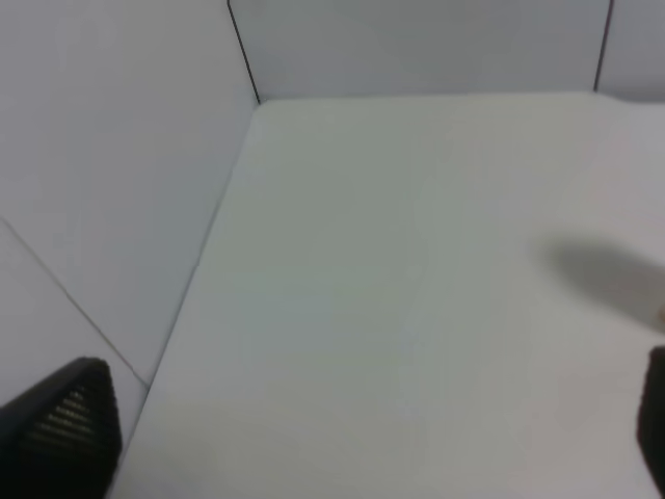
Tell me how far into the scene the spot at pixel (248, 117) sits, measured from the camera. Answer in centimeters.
The spot at pixel (248, 117) sits about 80.5 centimeters away.
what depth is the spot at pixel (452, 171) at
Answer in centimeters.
Somewhere near 67.9 centimeters.
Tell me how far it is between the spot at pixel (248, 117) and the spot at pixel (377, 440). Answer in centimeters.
Roughly 48.1 centimeters.
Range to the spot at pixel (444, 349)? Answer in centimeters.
About 51.4 centimeters from the camera.
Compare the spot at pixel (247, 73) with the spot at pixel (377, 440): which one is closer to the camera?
The spot at pixel (377, 440).
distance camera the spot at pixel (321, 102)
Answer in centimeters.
Roughly 81.6 centimeters.
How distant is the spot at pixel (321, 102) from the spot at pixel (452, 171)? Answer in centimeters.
~22.6 centimeters
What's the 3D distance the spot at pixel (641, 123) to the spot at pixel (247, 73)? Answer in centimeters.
Best guess: 47.4 centimeters.
